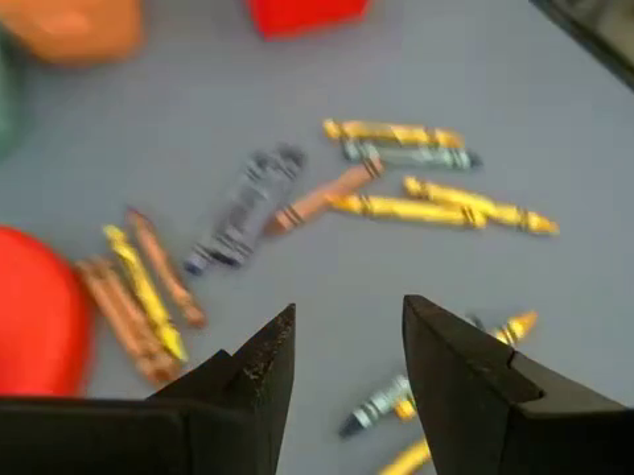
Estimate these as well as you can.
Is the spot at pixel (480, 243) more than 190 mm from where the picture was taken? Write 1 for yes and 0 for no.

1

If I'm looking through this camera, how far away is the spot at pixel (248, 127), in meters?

It's about 0.297 m away.

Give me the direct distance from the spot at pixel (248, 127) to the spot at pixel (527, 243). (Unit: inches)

That's roughly 7.6 in.

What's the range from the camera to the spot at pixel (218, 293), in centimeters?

That's 23.4 cm.

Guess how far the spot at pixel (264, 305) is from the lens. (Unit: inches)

The depth is 9.1 in.

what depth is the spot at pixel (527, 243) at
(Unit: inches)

Approximately 10.0 in.

